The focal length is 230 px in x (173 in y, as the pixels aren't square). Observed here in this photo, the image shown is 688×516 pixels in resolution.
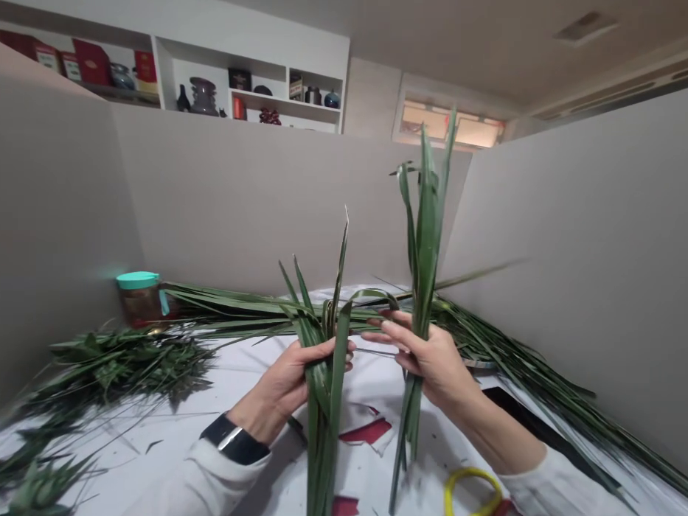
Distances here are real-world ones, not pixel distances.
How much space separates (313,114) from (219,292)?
195.8 cm

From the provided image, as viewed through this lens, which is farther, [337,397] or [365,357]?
[365,357]

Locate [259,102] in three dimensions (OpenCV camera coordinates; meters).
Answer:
(-0.614, -1.516, 1.745)

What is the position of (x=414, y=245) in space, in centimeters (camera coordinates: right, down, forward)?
(9.4, -2.3, 30.3)

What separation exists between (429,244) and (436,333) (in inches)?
5.74

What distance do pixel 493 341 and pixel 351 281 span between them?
1.219 feet

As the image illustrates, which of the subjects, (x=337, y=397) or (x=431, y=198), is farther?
(x=431, y=198)

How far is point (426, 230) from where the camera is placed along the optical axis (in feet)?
1.010

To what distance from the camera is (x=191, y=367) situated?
42.7 cm

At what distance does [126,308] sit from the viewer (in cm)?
52.0

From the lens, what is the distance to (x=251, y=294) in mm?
628

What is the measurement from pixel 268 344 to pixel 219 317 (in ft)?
0.573

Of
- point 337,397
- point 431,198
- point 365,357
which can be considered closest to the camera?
point 337,397

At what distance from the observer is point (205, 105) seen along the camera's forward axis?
5.500 feet

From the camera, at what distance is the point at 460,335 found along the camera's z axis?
48.9 centimetres

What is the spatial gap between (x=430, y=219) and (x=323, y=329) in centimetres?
24.8

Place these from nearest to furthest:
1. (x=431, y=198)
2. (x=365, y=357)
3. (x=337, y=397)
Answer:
(x=337, y=397) < (x=431, y=198) < (x=365, y=357)

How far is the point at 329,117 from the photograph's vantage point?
184.2cm

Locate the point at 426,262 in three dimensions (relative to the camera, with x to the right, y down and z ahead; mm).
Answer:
(106, 8, 291)

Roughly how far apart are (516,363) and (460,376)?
31.5 centimetres

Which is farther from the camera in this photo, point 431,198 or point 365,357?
point 365,357

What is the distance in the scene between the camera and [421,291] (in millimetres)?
278

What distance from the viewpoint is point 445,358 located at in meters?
0.227
